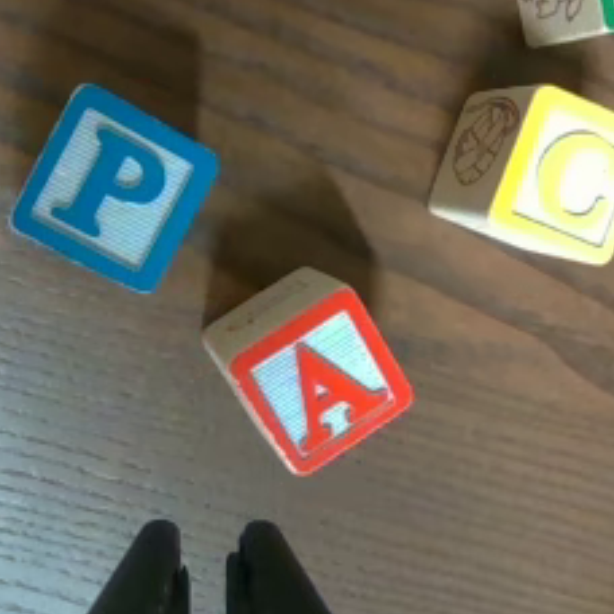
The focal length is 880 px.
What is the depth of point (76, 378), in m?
0.195
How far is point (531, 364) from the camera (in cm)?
21.3
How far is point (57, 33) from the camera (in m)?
0.186
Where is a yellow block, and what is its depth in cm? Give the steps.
Position in the image: (580, 154)
Opposite edges: (543, 250), (600, 107)
Size in pixels = sqrt((600 - 543)^2 + (250 - 107)^2) = 154 px
Real size ≈ 3.1 cm
Depth = focal length * real size / size in pixels = 880 * 3.1 / 154 = 17.7 cm
